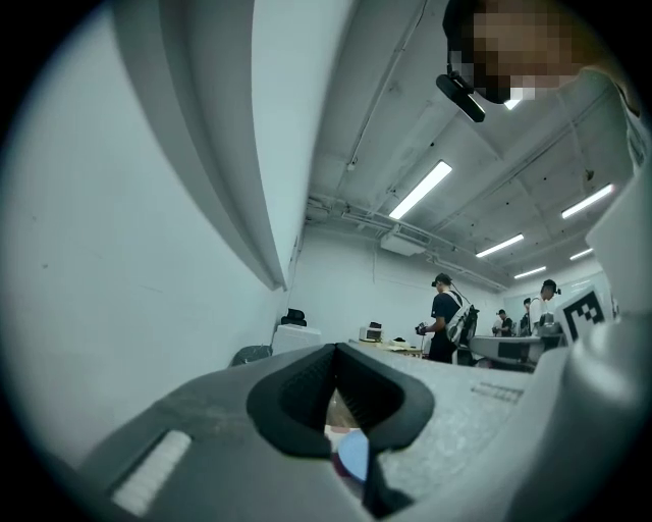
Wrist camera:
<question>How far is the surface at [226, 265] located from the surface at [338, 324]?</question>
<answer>The distance is about 8.4 feet.</answer>
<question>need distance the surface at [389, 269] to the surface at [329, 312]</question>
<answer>Straight line: 5.7 feet.</answer>
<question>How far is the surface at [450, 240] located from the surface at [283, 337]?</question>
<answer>Around 15.2 feet.</answer>
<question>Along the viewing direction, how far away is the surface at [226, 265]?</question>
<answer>2.2 feet, roughly.</answer>
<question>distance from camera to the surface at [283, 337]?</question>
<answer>3.0 feet.</answer>
